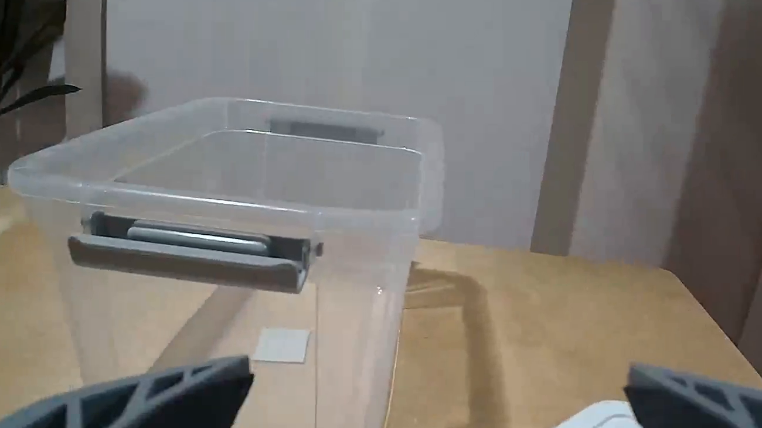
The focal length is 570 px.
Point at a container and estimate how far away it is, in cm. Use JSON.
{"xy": [255, 229], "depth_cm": 23.0}
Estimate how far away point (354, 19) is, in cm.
157.3
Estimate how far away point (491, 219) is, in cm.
154.7
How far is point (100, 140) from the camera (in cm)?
30.1
